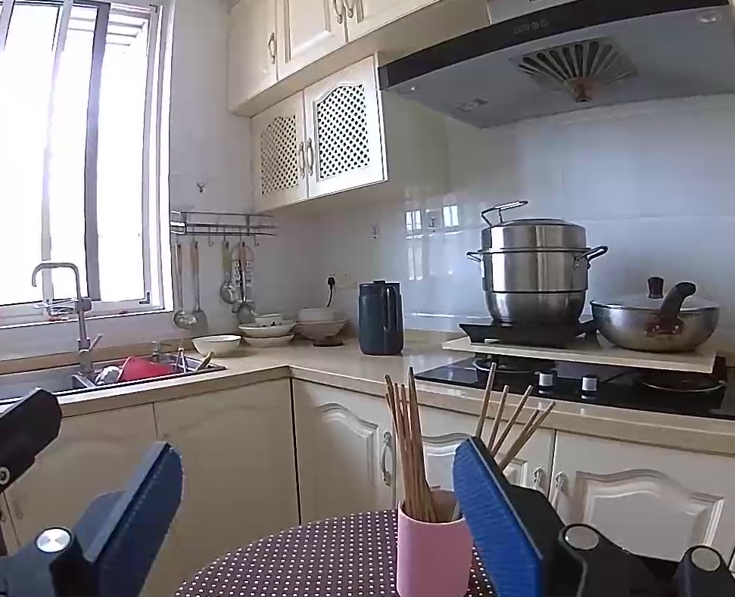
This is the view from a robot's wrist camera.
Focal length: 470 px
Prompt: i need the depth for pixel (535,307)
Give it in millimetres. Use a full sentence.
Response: Along the camera's viewing axis, pixel (535,307) is 1042 mm out.

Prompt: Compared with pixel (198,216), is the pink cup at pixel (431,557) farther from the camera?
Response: No

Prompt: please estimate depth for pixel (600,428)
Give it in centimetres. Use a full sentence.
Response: The distance between the lens and pixel (600,428) is 72.6 cm.

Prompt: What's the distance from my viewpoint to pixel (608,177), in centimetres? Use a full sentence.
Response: The estimated depth of pixel (608,177) from the camera is 121.4 cm.

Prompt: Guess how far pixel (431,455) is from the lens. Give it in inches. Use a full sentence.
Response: The range from the camera to pixel (431,455) is 39.8 in.

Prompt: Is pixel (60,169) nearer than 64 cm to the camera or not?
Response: No

